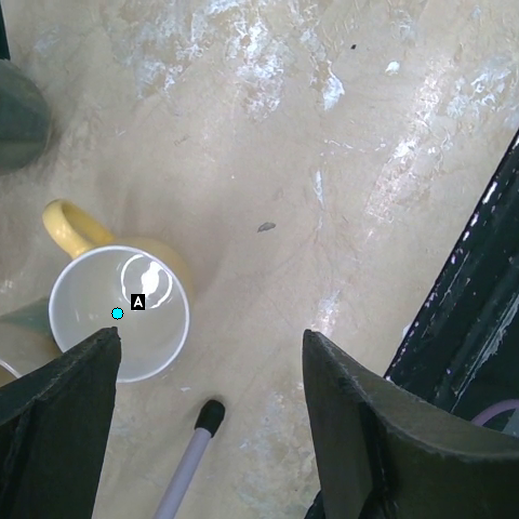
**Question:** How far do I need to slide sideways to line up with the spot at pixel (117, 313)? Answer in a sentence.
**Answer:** It comes to 0.08 metres to the left.

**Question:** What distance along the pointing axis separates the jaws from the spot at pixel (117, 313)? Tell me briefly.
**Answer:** 0.13 metres or so.

